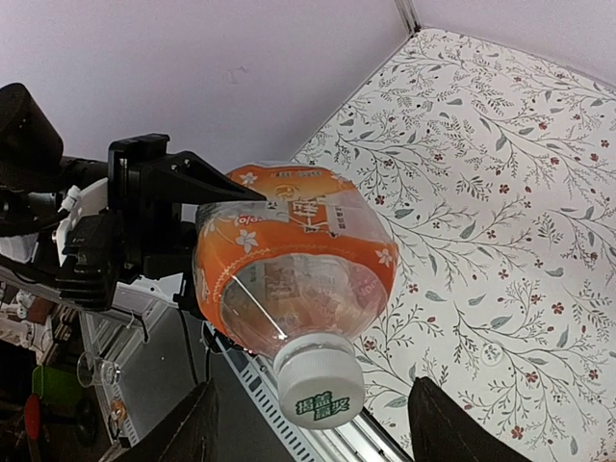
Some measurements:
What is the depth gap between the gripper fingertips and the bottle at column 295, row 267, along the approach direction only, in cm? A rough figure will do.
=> Still 5cm.
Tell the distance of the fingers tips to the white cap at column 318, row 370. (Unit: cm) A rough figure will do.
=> Close to 1cm.
